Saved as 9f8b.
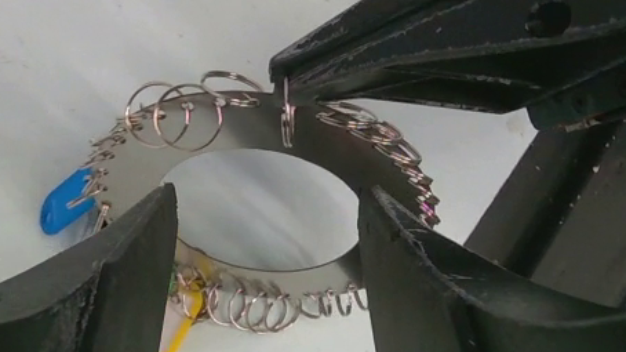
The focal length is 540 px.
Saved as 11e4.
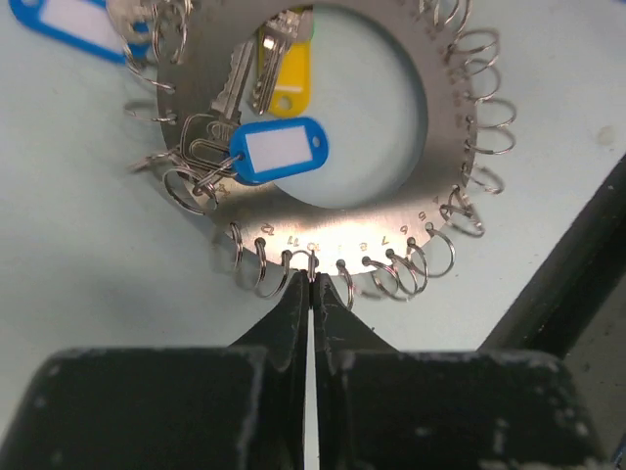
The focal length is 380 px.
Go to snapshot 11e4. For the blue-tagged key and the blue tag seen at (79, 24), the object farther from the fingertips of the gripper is the blue tag.
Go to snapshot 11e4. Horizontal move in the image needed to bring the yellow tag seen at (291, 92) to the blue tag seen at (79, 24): left.
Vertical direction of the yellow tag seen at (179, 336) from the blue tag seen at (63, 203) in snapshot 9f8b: down
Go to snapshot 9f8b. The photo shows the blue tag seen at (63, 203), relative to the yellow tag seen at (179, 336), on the left.
